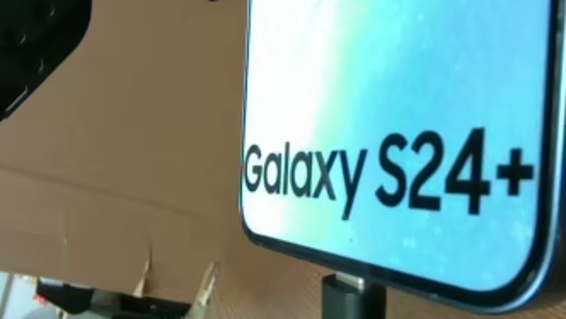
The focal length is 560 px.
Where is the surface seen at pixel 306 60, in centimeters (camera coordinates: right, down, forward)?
(0.4, -1.5, 8.6)

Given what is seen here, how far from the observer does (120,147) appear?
0.871 m

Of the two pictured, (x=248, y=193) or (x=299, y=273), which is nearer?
(x=248, y=193)

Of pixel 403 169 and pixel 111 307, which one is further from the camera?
pixel 111 307

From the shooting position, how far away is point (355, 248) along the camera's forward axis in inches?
2.80

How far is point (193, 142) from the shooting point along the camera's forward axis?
0.906 meters

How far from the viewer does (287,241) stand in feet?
0.282

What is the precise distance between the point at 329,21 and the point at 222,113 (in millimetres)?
840

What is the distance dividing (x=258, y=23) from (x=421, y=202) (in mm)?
53

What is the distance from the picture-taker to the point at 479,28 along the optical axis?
56 mm

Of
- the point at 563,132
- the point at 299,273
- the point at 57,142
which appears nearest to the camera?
the point at 563,132

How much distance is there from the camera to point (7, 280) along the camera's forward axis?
3.813 m

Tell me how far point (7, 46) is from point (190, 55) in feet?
2.226

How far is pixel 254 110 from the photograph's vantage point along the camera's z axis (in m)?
0.100

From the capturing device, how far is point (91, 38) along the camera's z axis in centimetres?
83.7

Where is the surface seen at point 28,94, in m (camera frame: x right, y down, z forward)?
(-0.094, -0.024, 0.227)

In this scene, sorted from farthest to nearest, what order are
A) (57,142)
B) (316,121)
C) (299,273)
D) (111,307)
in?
(111,307) → (57,142) → (299,273) → (316,121)

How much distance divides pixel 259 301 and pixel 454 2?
72.0 centimetres

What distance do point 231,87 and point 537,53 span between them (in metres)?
0.873

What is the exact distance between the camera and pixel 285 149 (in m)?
0.089

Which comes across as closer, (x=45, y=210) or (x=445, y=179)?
(x=445, y=179)

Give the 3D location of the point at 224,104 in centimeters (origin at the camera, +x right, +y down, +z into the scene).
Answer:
(-8.9, -8.4, 91.1)

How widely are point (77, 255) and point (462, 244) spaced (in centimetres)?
89.3
